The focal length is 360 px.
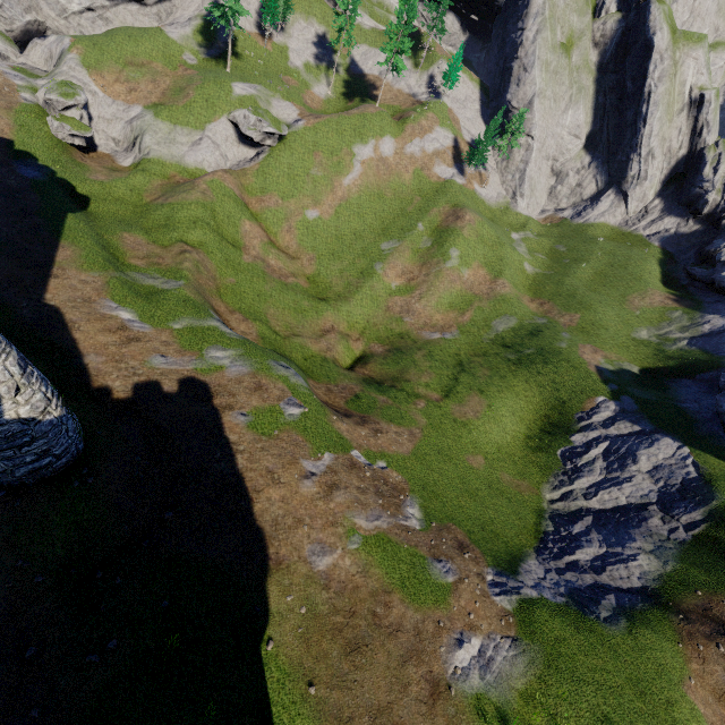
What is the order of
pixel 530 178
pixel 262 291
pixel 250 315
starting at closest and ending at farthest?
1. pixel 250 315
2. pixel 262 291
3. pixel 530 178

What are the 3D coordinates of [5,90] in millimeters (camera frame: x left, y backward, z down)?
(38667, -39219, -29475)

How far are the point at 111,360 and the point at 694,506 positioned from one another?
41269mm

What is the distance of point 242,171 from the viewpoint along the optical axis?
47812mm

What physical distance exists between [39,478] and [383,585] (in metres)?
15.6

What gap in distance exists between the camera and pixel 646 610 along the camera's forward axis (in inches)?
823

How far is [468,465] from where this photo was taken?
30.6 metres

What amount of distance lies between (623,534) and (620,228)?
181 feet

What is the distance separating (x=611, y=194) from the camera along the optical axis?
62.3m

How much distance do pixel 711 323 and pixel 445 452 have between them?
41.2 metres

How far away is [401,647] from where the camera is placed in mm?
16016

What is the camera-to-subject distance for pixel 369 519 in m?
20.7

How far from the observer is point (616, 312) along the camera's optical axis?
4850cm

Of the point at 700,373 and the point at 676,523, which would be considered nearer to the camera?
the point at 676,523

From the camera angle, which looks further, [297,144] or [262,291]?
[297,144]

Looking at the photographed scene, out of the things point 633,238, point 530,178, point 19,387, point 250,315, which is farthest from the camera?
point 530,178

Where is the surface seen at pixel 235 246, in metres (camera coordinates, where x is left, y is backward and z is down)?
(14.37, -40.88, -13.09)

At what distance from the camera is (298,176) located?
50.2 m

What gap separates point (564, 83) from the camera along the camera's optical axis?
61.5m

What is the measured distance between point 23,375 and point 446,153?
6467cm

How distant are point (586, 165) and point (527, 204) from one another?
1267cm

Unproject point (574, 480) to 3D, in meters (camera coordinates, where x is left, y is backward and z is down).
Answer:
(-18.17, -31.02, 10.13)

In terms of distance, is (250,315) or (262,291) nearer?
(250,315)
